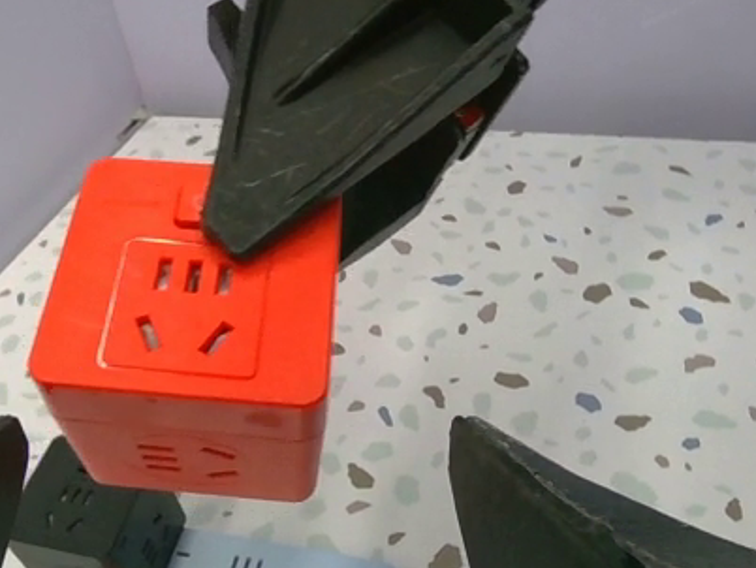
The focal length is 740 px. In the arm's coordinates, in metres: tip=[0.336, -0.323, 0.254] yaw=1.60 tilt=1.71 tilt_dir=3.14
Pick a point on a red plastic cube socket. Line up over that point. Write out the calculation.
Red plastic cube socket: at (181, 358)
Spot straight below the gripper: (234, 433)
Offset right in the picture ≈ -0.007 m
Offset up in the picture ≈ 0.006 m
Picture right, in the arm's axes = (cos(yaw), sin(yaw)) = (cos(1.60), sin(1.60)) = (-0.029, 1.000)
Picture up, in the arm's axes = (-sin(yaw), cos(yaw)) = (-1.000, -0.029)
Move = offset right × picture right + offset up × picture up = -0.007 × (-0.029, 1.000) + 0.006 × (-1.000, -0.029) = (-0.006, -0.007) m
New position = tip + move = (0.336, -0.323) + (-0.006, -0.007) = (0.330, -0.330) m
Length of the move = √((-0.006)² + (-0.007)²) = 0.009 m
Lined up before moving (within 0.02 m)? 0.009 < 0.02, so yes
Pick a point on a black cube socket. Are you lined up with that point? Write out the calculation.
Black cube socket: at (94, 542)
Spot straight below the gripper: (234, 433)
Offset right in the picture ≈ -0.104 m
Offset up in the picture ≈ 0.083 m (as if seen from straight overhead; perspective puts the point's pixel below the landing spot)
Picture right, in the arm's axes = (cos(yaw), sin(yaw)) = (cos(1.60), sin(1.60)) = (-0.029, 1.000)
Picture up, in the arm's axes = (-sin(yaw), cos(yaw)) = (-1.000, -0.029)
Move = offset right × picture right + offset up × picture up = -0.104 × (-0.029, 1.000) + 0.083 × (-1.000, -0.029) = (-0.080, -0.106) m
New position = tip + move = (0.336, -0.323) + (-0.080, -0.106) = (0.256, -0.429) m
Length of the move = √((-0.080)² + (-0.106)²) = 0.133 m
Lined up (within 0.02 m)? 0.133 ≥ 0.02, so no
